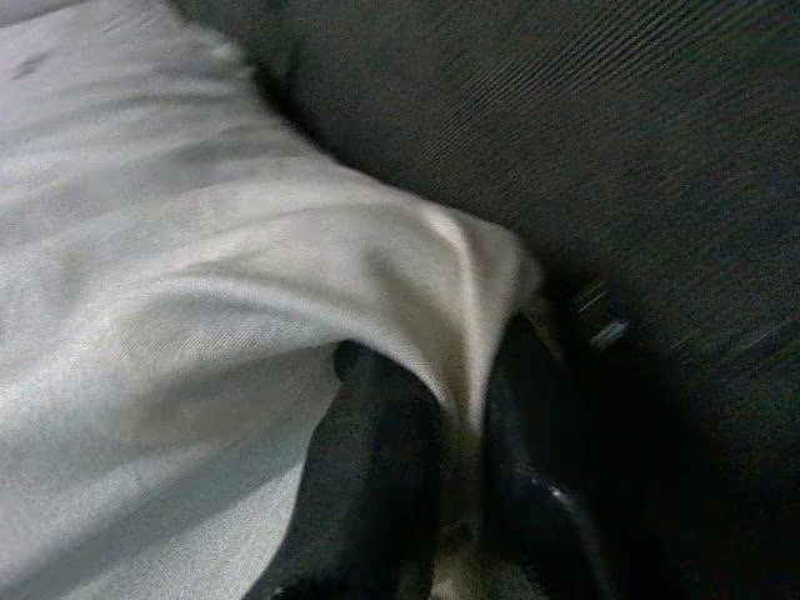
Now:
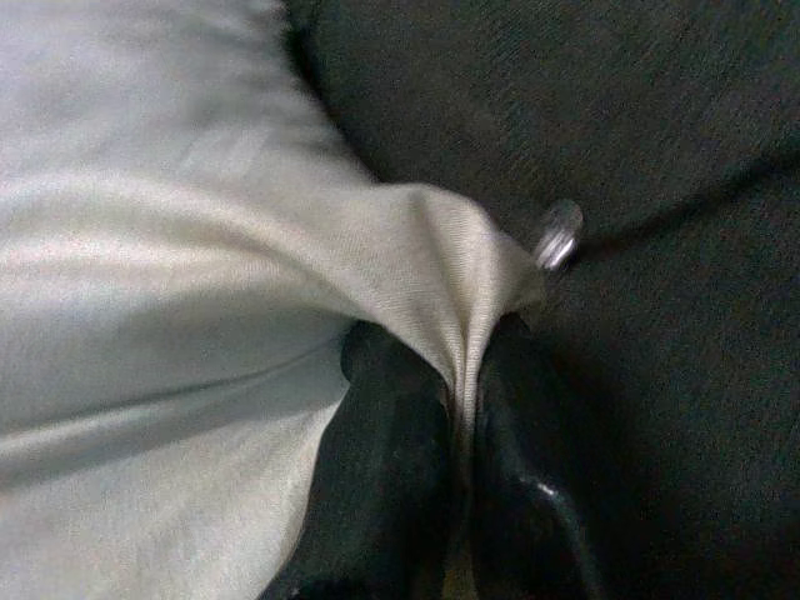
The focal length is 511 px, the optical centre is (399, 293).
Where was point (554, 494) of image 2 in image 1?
on the gripper
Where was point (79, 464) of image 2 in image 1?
out of view
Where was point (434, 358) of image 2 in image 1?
moved
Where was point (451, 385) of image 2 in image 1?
moved
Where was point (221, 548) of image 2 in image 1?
out of view
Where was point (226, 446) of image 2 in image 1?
out of view
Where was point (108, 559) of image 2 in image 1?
out of view
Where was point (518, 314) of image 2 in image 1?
on the gripper
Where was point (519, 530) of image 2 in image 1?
on the gripper
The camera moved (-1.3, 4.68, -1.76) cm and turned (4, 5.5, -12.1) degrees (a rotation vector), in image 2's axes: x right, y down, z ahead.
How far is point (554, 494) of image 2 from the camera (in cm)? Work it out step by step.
Same point in image 1: it moves with the camera, so can't triangulate
Estimated depth ≈ 5.6 cm
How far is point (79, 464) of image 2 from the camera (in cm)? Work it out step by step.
Same point in image 1: out of view, so can't triangulate
Estimated depth ≈ 9.2 cm
